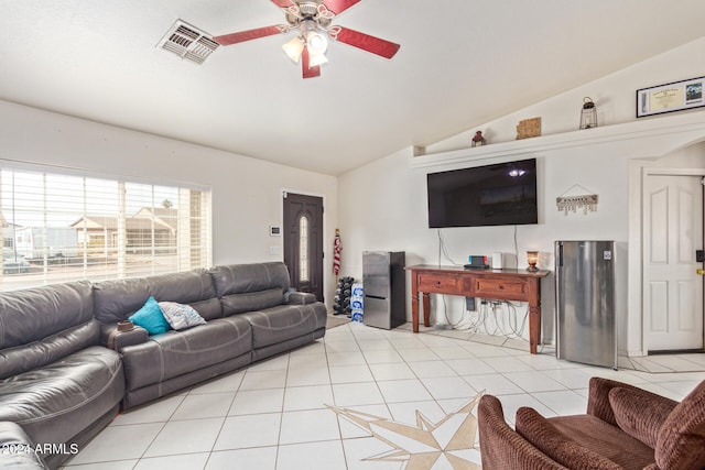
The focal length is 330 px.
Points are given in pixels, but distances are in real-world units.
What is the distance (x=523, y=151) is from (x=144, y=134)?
4.37 metres

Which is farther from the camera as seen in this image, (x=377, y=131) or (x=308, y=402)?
(x=377, y=131)

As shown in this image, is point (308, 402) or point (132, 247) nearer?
point (308, 402)

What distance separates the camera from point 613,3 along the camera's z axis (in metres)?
2.51

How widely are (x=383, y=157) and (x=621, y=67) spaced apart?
10.0 ft

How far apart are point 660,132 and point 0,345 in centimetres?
578

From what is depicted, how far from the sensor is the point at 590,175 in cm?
367

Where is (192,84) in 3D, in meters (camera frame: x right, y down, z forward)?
(-1.36, -1.28, 2.78)

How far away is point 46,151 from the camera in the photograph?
2850 millimetres

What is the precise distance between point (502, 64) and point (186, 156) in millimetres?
3537

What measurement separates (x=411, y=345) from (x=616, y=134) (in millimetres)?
3225

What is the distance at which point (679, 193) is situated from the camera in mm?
3619

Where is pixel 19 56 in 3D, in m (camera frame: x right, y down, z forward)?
(-2.23, -1.19, 2.20)

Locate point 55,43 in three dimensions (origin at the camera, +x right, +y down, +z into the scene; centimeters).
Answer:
(-193, -125, 214)

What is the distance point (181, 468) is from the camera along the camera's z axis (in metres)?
1.88

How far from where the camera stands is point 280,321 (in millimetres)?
3576

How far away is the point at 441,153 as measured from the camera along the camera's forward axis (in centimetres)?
466

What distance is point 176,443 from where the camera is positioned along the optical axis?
211 cm

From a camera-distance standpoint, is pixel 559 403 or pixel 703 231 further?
pixel 703 231

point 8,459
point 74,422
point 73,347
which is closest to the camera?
point 8,459

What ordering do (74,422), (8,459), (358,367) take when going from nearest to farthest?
(8,459) < (74,422) < (358,367)

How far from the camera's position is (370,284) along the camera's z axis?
4.86m

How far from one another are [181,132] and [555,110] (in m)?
4.35
